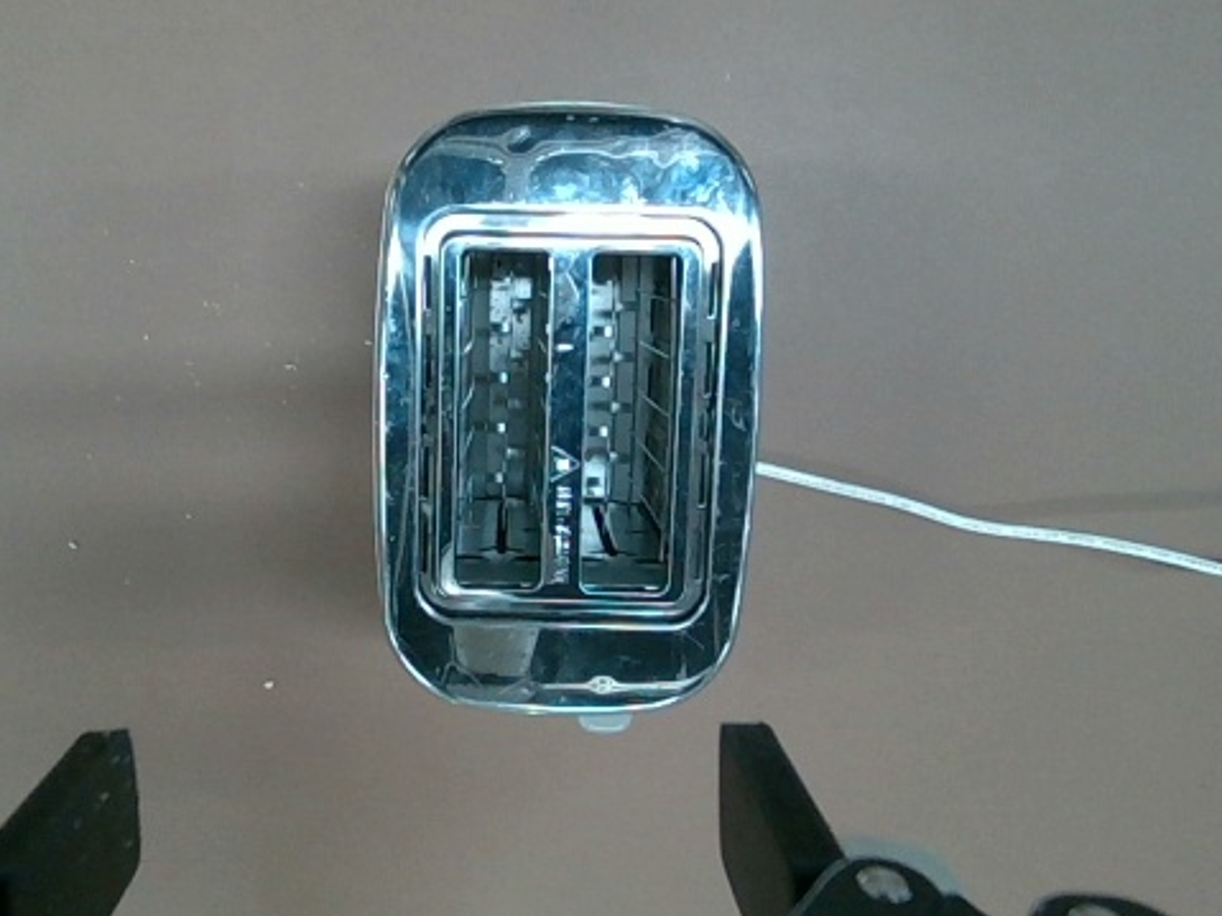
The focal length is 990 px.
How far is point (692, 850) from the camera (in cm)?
61.1
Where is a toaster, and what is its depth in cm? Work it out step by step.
Pixel: (570, 442)
Endpoints: (557, 709), (574, 105)
Span in the image = √((574 − 557)² + (709 − 105)²) = 604 px
Actual span ≈ 24.6 cm
Distance = focal length × actual span ÷ span in the image = 990 × 24.6 ÷ 604 = 40.3 cm
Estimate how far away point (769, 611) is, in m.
0.589
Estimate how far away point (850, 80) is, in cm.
54.9
